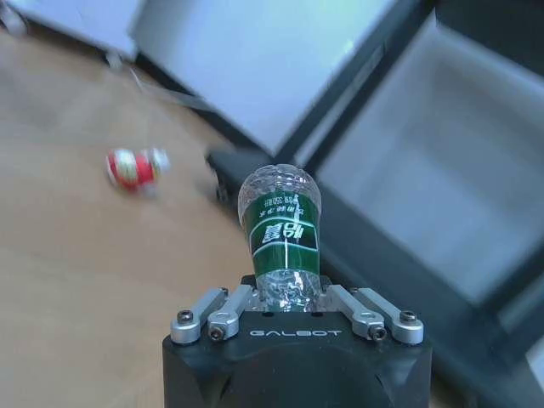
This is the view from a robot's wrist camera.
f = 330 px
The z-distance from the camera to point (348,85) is 642 mm.
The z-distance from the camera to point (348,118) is 800 mm.
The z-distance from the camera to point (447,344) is 470 mm.
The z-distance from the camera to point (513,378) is 500 mm.
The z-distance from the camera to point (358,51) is 638 mm.
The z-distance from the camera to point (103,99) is 739 mm.
